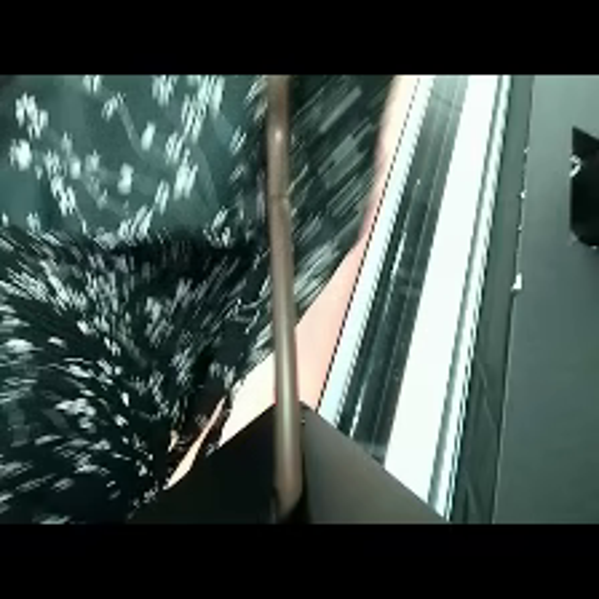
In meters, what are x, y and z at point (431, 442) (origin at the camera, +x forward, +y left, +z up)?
(0.338, -0.080, -0.070)

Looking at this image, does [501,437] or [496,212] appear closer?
[501,437]

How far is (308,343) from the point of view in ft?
1.134

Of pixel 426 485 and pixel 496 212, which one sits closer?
pixel 426 485

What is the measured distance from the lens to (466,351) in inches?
14.98

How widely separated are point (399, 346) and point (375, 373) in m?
0.026

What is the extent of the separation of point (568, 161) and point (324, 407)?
12.58 inches

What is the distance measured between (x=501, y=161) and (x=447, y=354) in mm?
202

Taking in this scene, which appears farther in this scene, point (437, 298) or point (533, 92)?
point (533, 92)

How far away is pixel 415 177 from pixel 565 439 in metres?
0.202

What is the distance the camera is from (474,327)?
1.288 feet

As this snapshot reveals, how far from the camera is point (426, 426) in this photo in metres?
0.342

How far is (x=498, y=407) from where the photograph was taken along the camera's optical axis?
348 mm

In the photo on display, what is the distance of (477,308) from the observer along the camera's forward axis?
15.83 inches

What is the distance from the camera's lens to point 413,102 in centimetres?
49.6

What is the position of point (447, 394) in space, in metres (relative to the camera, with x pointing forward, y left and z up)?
(0.358, -0.094, -0.047)

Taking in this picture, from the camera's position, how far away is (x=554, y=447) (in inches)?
13.42

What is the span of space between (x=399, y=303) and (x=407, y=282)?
19 mm

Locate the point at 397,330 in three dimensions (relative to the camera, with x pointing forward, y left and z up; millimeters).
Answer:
(371, -68, -12)

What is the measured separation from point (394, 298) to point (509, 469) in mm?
116

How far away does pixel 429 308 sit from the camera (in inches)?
15.30
